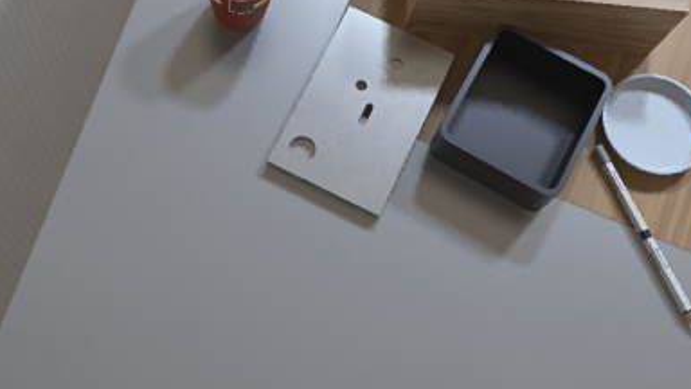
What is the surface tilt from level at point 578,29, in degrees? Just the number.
90

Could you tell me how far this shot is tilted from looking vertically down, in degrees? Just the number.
18

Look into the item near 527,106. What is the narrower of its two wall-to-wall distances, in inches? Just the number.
3.2

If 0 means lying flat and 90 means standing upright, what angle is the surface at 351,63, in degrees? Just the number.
0

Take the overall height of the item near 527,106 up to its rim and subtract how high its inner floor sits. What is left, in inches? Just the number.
1.3

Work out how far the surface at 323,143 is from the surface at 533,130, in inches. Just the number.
6.0

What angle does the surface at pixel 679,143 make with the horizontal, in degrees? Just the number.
0

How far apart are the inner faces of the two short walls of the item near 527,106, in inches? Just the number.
3.7

